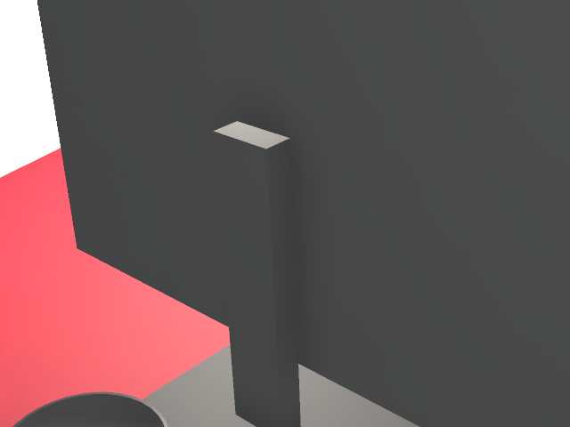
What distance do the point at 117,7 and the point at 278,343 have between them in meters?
0.31

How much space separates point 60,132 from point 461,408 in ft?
1.56

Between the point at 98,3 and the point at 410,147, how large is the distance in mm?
326

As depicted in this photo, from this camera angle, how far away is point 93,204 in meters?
0.91

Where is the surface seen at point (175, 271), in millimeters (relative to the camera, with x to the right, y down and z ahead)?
(-100, 54, 853)

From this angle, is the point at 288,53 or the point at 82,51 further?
the point at 82,51

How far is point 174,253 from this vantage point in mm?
844

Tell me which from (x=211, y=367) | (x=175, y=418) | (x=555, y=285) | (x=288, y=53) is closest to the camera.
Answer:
(x=555, y=285)

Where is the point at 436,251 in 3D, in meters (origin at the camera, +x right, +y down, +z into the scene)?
(0.102, 0.025, 0.623)

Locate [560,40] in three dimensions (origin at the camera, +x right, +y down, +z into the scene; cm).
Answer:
(15.0, -9.4, 50.5)

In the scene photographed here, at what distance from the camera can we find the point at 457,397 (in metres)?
0.66

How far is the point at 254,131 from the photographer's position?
0.69 meters

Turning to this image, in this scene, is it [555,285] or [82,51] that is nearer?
[555,285]

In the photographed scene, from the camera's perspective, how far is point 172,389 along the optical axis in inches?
33.72

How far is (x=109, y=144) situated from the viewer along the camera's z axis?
852 mm

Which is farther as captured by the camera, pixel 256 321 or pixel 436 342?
pixel 256 321

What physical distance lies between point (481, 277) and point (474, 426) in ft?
0.40

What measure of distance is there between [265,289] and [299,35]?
0.666 ft

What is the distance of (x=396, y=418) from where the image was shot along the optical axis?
80.8cm

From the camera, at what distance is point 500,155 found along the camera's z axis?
0.56m

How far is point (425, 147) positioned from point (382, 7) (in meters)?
0.09

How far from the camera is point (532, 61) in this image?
52.2 centimetres

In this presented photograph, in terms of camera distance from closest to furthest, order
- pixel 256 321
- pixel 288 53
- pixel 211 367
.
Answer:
pixel 288 53
pixel 256 321
pixel 211 367
